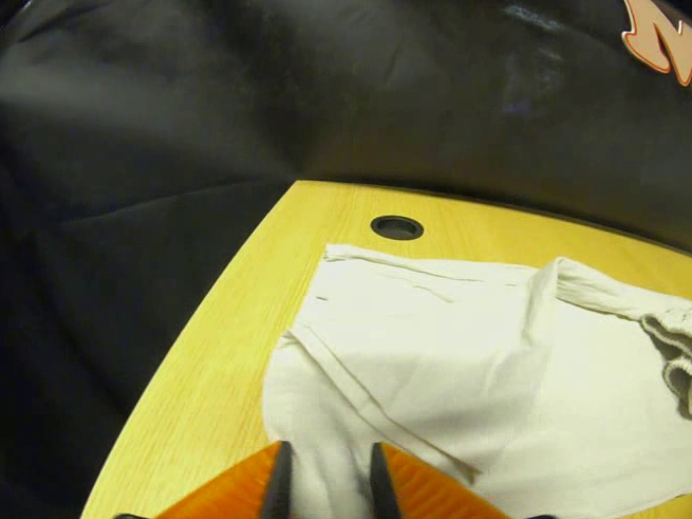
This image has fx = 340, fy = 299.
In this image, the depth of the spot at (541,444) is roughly 12.3 cm.
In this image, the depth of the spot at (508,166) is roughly 36.4 cm.
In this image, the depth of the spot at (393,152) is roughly 38.1 cm.
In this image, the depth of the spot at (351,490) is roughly 11.0 cm.
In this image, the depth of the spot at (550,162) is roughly 34.4 cm.
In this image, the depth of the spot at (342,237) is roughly 30.2 cm.
